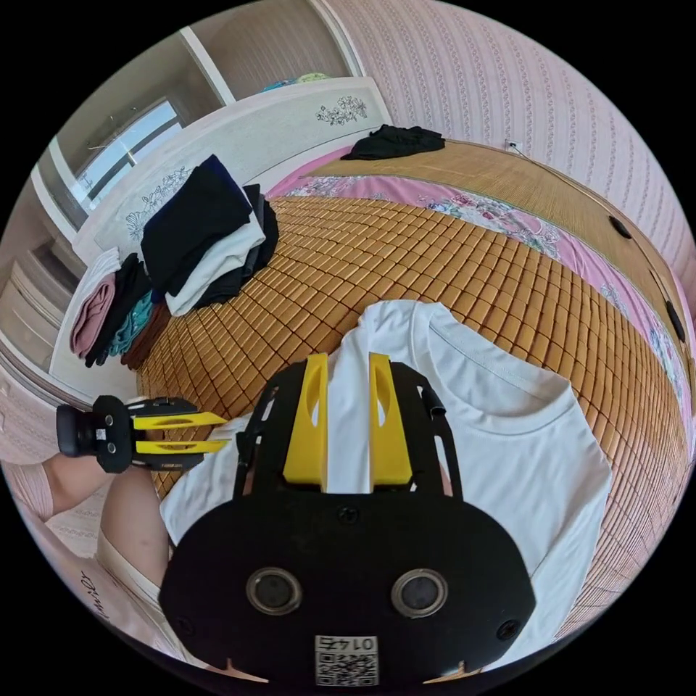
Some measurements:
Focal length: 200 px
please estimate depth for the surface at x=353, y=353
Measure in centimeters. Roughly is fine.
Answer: 31 cm
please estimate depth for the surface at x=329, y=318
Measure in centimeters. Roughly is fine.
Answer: 36 cm
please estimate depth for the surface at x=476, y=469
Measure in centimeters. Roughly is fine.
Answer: 21 cm
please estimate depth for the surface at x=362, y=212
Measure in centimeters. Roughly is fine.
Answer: 50 cm
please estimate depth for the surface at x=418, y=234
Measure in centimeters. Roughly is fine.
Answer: 40 cm
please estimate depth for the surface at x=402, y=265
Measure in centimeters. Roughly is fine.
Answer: 37 cm
